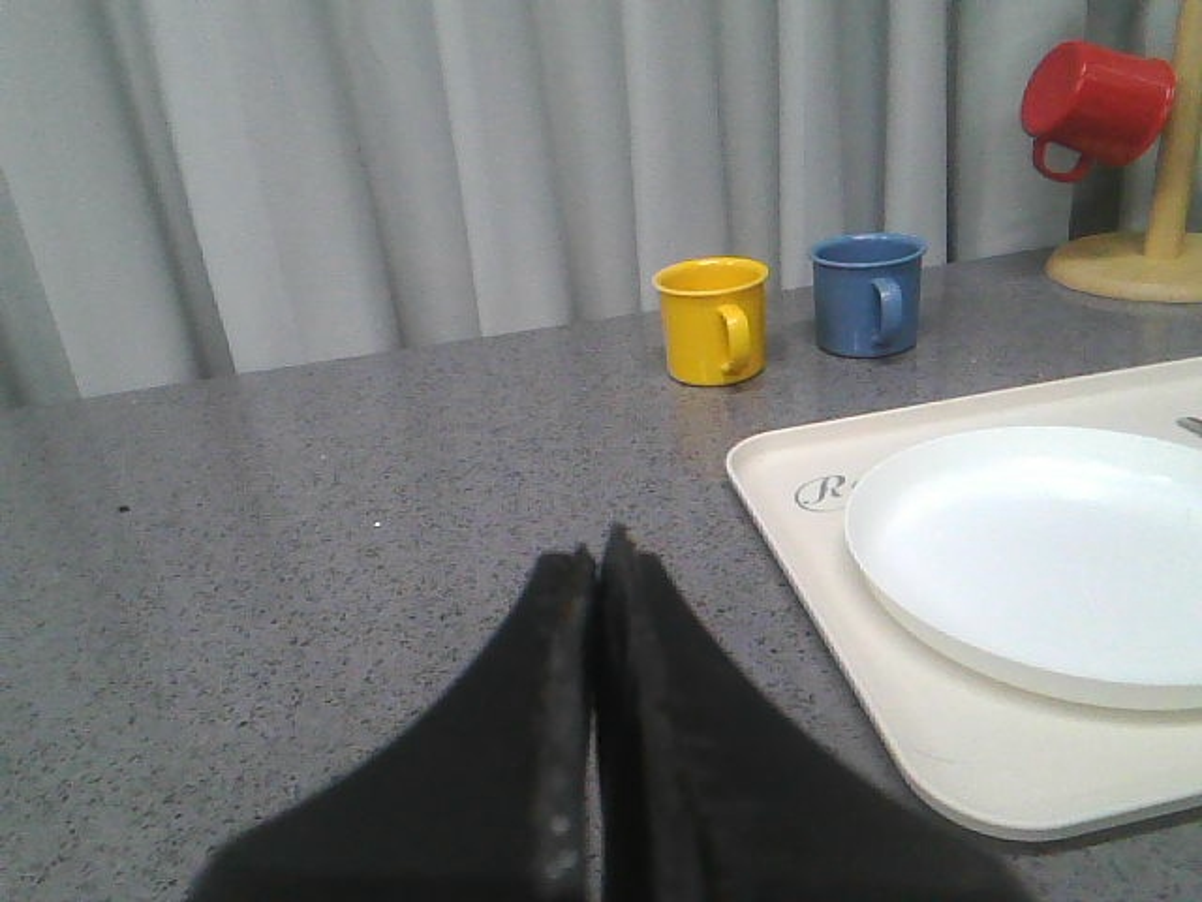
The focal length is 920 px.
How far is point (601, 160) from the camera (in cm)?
73.9
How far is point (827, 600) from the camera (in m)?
0.393
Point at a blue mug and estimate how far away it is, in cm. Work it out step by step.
Pixel: (866, 273)
Opposite edges: (814, 295), (919, 295)
Size in the image = 919 - 814 = 105 px
Physical size ≈ 6.9 cm
Distance from the camera = focal length × physical size / size in the image = 920 × 6.9 / 105 = 60.5 cm
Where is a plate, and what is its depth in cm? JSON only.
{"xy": [1033, 549], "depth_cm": 40.9}
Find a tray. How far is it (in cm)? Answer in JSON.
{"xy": [1011, 762], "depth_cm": 30.6}
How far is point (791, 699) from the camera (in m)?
0.346
